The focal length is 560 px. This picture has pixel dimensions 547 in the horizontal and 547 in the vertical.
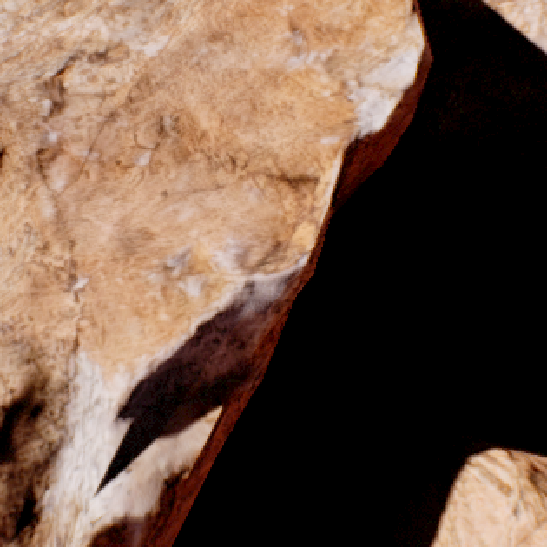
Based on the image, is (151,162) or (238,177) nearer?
(238,177)

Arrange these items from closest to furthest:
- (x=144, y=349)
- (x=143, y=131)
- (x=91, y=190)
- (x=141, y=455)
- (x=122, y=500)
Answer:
(x=122, y=500) → (x=141, y=455) → (x=144, y=349) → (x=91, y=190) → (x=143, y=131)

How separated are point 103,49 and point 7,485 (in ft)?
56.7

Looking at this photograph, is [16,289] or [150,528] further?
[16,289]

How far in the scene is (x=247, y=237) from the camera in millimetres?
15104

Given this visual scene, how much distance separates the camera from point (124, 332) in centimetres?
1311

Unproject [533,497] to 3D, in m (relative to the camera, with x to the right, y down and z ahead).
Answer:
(6.04, 5.22, 15.15)

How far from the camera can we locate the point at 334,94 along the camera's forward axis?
58.4ft

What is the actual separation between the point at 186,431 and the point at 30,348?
437 centimetres

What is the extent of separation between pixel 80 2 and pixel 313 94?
1768 cm

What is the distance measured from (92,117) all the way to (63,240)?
6549 mm

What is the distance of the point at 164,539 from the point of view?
463 inches

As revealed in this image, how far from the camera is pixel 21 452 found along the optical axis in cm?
1259

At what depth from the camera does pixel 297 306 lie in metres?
20.8

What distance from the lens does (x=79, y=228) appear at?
611 inches

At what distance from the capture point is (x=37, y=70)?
21.6 metres

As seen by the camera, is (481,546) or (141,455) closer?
(141,455)

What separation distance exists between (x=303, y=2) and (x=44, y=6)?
16952mm

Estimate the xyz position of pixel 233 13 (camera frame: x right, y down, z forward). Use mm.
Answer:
(-1628, -10166, 20514)

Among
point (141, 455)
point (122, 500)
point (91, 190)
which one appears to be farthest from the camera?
point (91, 190)

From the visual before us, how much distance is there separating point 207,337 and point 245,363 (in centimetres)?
141

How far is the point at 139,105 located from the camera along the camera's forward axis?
19.8 metres

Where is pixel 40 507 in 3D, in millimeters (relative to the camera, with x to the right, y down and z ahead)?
(-5235, 5120, 12404)
